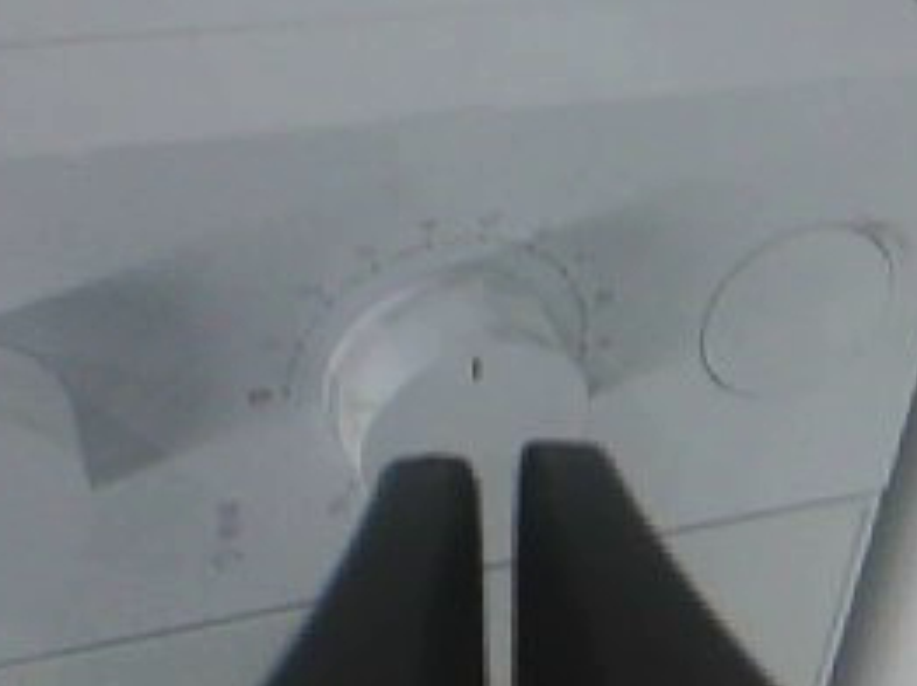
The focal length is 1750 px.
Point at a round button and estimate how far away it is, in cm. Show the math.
Location: (799, 302)
Opposite edges: (715, 379), (875, 243)
Apparent span = √((875 − 715)² + (379 − 243)²) = 210 px
Physical span ≈ 3.4 cm
Depth = focal length × physical span ÷ apparent span = 1750 × 3.4 ÷ 210 = 28.3 cm
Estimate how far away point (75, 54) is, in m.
0.236
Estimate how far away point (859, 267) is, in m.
0.283
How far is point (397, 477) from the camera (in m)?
0.110
